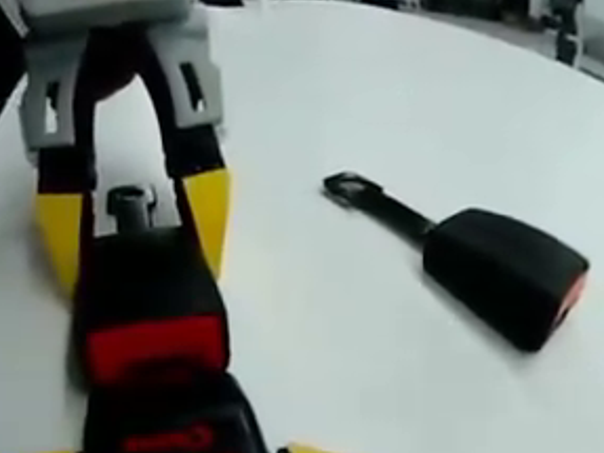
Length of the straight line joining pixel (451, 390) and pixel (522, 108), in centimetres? 45.9 cm
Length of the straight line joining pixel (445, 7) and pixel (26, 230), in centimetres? 627.0 cm
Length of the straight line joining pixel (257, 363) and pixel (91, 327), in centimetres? 6.2 cm
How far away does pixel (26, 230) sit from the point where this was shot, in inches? 8.3 in
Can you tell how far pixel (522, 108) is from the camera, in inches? 19.5 in
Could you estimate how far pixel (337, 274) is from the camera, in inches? 7.9 in
